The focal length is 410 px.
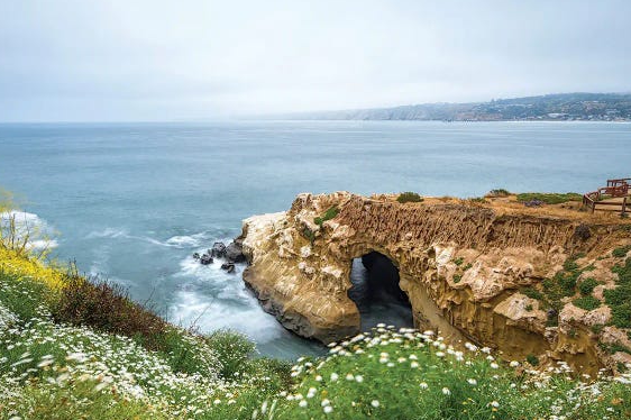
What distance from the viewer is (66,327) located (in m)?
11.9

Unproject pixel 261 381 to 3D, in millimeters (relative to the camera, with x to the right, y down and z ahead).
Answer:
(-1854, 5776, 13455)

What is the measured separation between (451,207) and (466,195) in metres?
47.5

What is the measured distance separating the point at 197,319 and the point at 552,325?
1922 centimetres

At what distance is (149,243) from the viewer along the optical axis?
43247 millimetres

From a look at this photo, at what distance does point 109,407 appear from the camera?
21.3 ft

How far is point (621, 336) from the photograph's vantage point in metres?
15.4

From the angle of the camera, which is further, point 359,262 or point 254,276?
point 359,262

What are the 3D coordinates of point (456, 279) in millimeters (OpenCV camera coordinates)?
(7127, 3570, 21440)

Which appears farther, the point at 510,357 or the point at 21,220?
the point at 21,220

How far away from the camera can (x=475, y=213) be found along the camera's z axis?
2362cm

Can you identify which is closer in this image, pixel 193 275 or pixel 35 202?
pixel 193 275

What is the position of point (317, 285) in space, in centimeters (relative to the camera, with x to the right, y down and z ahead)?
(5, 519, 2766)

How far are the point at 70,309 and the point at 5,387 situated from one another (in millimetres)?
7734

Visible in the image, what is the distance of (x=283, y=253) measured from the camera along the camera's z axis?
31055mm

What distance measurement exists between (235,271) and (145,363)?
82.5ft

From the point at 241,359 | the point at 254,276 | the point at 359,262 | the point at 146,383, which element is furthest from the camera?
the point at 359,262

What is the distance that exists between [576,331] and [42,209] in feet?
200

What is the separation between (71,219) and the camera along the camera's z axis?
50.2 m

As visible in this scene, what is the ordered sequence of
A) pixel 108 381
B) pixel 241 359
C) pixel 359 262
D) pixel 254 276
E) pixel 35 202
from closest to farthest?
pixel 108 381
pixel 241 359
pixel 254 276
pixel 359 262
pixel 35 202

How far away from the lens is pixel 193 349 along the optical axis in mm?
14593

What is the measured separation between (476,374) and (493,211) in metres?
16.4

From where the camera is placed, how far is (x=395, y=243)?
26.0 metres
